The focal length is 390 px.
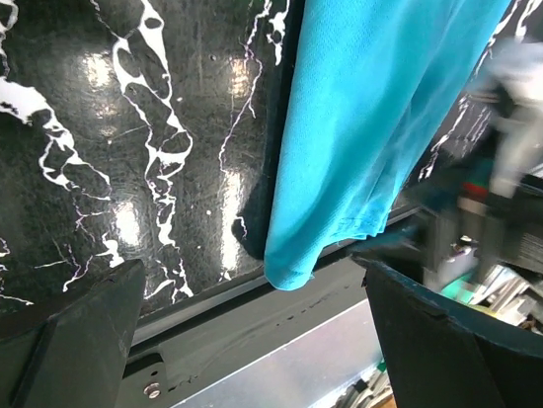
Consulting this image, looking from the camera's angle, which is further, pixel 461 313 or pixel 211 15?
pixel 211 15

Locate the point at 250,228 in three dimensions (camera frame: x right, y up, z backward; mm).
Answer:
(-16, -19, -289)

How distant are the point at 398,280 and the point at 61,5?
0.15 meters

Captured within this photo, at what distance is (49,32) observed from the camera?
144 millimetres

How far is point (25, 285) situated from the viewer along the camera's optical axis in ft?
0.66

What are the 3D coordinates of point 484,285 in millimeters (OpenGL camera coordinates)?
(147, -56, -266)

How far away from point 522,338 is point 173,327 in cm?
27.7

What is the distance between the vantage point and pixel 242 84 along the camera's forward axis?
0.21 metres

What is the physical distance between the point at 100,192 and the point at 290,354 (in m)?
0.37

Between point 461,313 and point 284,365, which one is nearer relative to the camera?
point 461,313

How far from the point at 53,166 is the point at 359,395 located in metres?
0.85

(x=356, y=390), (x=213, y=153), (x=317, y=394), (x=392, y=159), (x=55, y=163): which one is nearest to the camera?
(x=55, y=163)

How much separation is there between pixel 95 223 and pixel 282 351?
332 millimetres

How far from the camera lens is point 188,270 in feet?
0.91

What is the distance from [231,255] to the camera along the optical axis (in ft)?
0.97

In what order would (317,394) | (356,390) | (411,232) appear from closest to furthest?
(411,232) < (317,394) < (356,390)

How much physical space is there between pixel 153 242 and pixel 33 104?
0.11 m

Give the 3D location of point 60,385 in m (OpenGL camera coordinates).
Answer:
(-0.048, -0.041, -0.083)

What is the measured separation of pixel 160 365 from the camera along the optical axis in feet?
1.07

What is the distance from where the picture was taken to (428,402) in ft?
0.31

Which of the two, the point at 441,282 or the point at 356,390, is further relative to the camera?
the point at 356,390

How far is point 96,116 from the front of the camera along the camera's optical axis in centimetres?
17.2

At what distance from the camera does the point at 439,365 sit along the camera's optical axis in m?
0.09
